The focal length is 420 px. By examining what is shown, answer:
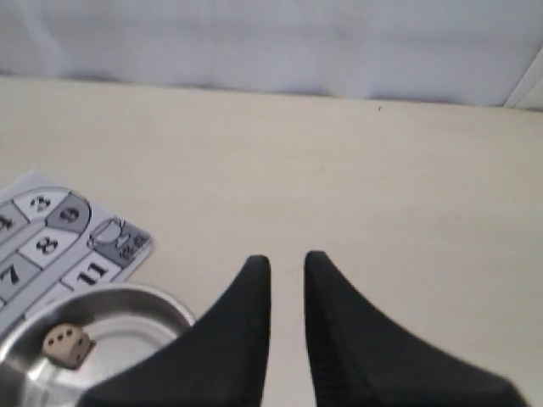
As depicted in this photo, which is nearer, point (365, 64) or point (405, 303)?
point (405, 303)

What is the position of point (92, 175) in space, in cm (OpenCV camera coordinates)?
(-23.2, -1.4, 54.6)

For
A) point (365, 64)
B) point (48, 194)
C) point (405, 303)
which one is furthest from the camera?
point (365, 64)

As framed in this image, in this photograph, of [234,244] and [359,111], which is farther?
[359,111]

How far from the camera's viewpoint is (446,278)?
46.1cm

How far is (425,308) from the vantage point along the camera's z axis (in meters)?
0.436

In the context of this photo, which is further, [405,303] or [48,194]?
[48,194]

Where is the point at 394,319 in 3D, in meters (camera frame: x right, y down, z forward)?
(0.126, 0.135, 0.427)

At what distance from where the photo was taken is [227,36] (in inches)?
24.18

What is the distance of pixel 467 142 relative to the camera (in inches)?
24.15

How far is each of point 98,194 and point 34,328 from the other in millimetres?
191

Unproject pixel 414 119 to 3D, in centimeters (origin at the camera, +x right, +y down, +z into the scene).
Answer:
(22.0, -10.4, 64.4)

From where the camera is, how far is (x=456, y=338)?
1.364 ft

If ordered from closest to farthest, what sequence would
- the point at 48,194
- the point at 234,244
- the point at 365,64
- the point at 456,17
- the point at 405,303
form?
the point at 405,303 < the point at 234,244 < the point at 48,194 < the point at 456,17 < the point at 365,64

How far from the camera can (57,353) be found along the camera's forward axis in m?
0.366

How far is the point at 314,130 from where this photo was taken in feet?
2.036

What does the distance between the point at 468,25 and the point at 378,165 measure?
22.7cm

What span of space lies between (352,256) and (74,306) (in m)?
0.289

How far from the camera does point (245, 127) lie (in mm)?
620

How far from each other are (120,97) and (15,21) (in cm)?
17.8

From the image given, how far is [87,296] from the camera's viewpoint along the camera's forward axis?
0.390 m

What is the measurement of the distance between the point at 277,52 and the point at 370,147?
19.8 cm

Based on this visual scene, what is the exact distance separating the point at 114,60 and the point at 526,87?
635mm
